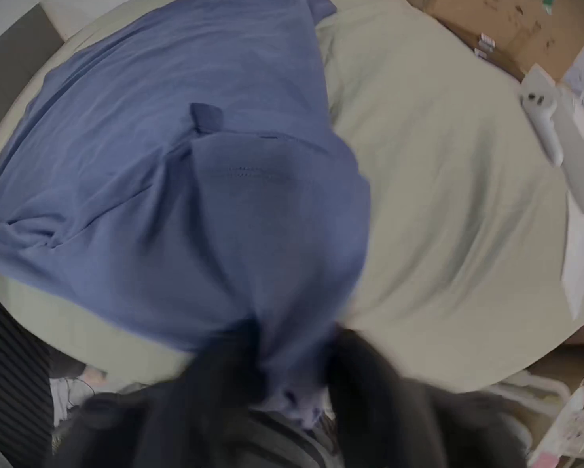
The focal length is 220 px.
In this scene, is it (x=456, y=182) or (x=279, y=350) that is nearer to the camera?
(x=279, y=350)

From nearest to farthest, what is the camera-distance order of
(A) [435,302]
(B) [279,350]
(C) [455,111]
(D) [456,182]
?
(B) [279,350], (A) [435,302], (D) [456,182], (C) [455,111]

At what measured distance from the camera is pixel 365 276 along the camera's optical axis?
11.6 cm

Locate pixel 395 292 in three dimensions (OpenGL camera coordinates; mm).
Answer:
(57, -32, -112)

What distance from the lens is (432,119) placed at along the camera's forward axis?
0.15 metres

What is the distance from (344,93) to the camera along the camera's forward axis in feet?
0.49

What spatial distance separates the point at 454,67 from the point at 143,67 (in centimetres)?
34.3

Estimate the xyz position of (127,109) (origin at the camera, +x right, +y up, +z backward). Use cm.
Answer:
(-11.9, 9.0, -11.7)

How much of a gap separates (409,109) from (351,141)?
0.230 ft

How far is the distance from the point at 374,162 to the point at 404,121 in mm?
53

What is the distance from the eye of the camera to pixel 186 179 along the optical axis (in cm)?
11.0

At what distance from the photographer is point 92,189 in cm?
11.3

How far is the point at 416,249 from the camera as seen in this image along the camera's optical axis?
4.61 inches

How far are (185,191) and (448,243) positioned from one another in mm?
157

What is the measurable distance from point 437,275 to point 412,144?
3.56 inches

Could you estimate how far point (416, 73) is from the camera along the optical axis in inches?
6.55

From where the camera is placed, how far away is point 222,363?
74 mm

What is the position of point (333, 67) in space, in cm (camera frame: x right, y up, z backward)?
(3.7, 14.3, -15.8)

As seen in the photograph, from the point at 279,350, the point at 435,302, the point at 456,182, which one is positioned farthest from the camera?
the point at 456,182

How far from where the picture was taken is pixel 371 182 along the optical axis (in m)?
0.13

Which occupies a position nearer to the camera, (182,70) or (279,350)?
(279,350)

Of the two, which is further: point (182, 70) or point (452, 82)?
point (452, 82)

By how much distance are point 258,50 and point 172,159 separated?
0.10 metres
